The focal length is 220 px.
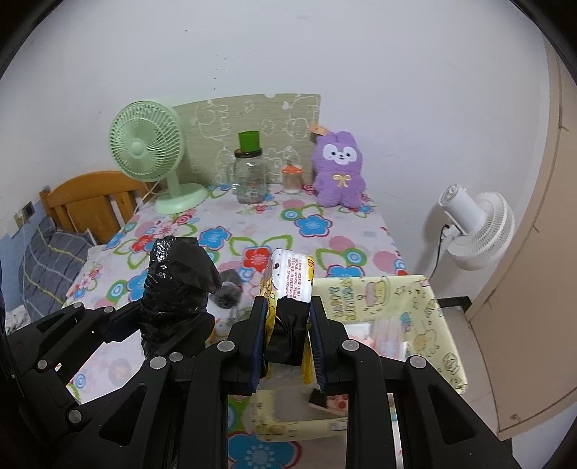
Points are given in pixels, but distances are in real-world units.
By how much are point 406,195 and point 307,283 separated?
716mm

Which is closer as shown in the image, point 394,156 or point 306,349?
point 306,349

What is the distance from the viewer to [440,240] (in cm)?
59.3

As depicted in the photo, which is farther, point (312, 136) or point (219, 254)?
point (312, 136)

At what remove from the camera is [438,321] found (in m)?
0.188

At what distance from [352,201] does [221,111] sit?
0.454 m

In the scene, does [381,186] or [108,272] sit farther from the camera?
[381,186]

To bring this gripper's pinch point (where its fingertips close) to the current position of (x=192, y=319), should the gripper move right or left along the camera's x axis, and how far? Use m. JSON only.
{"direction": "left", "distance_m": 0.057}

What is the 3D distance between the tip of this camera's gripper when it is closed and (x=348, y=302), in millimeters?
143

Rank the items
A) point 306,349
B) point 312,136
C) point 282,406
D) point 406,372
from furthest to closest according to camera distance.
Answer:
point 312,136, point 282,406, point 306,349, point 406,372

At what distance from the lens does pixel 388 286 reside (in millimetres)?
237

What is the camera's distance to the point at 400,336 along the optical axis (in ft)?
0.823

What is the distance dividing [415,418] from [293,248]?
1.294 feet

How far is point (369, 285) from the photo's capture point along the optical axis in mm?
236

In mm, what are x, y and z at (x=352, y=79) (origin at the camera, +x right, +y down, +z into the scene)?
(180, -461, 465)

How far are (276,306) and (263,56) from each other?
643 millimetres

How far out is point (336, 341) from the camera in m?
0.082

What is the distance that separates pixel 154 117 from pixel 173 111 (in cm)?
4.5

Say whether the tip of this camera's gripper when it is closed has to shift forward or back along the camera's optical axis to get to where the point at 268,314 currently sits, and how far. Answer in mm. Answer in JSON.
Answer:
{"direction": "back", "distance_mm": 25}

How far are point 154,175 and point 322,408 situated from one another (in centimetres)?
57.1

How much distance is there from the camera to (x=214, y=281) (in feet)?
0.435

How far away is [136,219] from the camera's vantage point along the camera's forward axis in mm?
540

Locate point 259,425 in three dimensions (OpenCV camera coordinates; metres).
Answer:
(-0.020, 0.129, 0.121)

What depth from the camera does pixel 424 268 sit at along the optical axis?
2.891 ft

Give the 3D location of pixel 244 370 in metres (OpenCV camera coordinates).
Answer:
(-0.015, 0.044, 0.070)

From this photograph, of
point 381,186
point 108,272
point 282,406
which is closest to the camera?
point 282,406

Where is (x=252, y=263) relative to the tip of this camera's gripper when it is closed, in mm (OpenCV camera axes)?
(-63, -7, 270)
